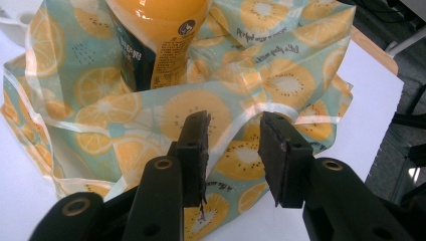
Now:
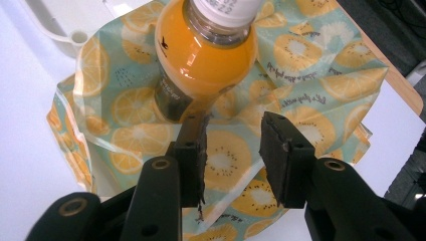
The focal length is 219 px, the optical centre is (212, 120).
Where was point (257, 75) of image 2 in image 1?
[229, 47]
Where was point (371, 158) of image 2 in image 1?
[357, 119]
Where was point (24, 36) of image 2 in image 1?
out of view
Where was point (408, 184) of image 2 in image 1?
[399, 160]
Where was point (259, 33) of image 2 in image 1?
[223, 2]
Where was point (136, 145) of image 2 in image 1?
[101, 118]
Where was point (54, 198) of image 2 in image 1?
[17, 198]
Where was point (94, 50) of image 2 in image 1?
[43, 22]
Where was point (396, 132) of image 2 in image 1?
[377, 92]
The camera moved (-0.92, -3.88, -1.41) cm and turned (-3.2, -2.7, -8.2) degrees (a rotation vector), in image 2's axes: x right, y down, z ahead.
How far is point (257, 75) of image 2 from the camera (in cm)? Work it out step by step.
In image 1: (229, 47)
Lens distortion: small
With the camera's turn undone = (229, 47) rotated by (3.2, 2.7, 8.2) degrees = (251, 37)
Disparity in y = 37 − 75 = -38 px
Pixels from centre = 37 − 120 = -83 px
Depth = (focal length × move down − pixels from centre × move ahead) ÷ disparity = (219 × (-3.88) − (-83) × (-1.41)) ÷ (-38) = (-849.72 − 117.03) ÷ (-38) = -966.75 ÷ (-38) = 25.4 cm
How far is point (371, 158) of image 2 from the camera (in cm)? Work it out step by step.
In image 1: (357, 119)
Lens distortion: small
With the camera's turn undone = (357, 119) rotated by (3.2, 2.7, 8.2) degrees = (372, 129)
Disparity in y = 129 − 158 = -29 px
Pixels from centre = 129 − 120 = 9 px
Depth = (focal length × move down − pixels from centre × move ahead) ÷ disparity = (219 × (-3.88) − 9 × (-1.41)) ÷ (-29) = (-849.72 − (-12.69)) ÷ (-29) = -837.03 ÷ (-29) = 28.9 cm
